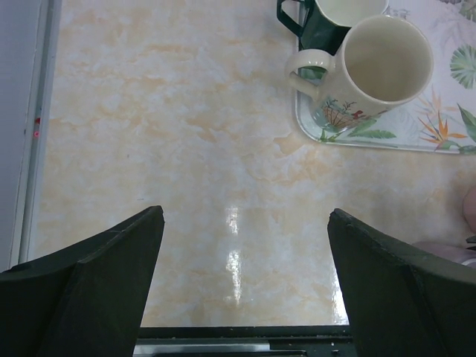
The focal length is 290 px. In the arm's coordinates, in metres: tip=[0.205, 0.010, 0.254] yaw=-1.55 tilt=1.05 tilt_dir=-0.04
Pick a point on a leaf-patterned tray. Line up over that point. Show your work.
Leaf-patterned tray: at (436, 122)
Going straight down, the gripper lands at: (228, 224)
Gap right in the image ≈ 0.307 m
Gap up in the image ≈ 0.149 m
Image right, in the arm's axes = (cos(yaw), sin(yaw)) = (cos(-1.55), sin(-1.55)) = (0.021, -1.000)
Image up, in the arm's axes = (-sin(yaw), cos(yaw)) = (1.000, 0.021)
Move = gap right × image right + gap up × image up = 0.307 × (0.021, -1.000) + 0.149 × (1.000, 0.021) = (0.155, -0.304) m
Goal = tip + move = (0.205, 0.010) + (0.155, -0.304) = (0.360, -0.294) m
Length of the move = √(0.155² + (-0.304)²) = 0.341 m
Lined up before the move (within 0.02 m)? 0.341 ≥ 0.02, so no
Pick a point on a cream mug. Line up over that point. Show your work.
Cream mug: at (381, 68)
Going straight down, the gripper lands at: (228, 224)
Gap right in the image ≈ 0.175 m
Gap up in the image ≈ 0.179 m
Image right, in the arm's axes = (cos(yaw), sin(yaw)) = (cos(-1.55), sin(-1.55)) = (0.021, -1.000)
Image up, in the arm's axes = (-sin(yaw), cos(yaw)) = (1.000, 0.021)
Move = gap right × image right + gap up × image up = 0.175 × (0.021, -1.000) + 0.179 × (1.000, 0.021) = (0.183, -0.171) m
Goal = tip + move = (0.205, 0.010) + (0.183, -0.171) = (0.388, -0.161) m
Length of the move = √(0.183² + (-0.171)²) = 0.250 m
Lined up before the move (within 0.02 m)? 0.250 ≥ 0.02, so no
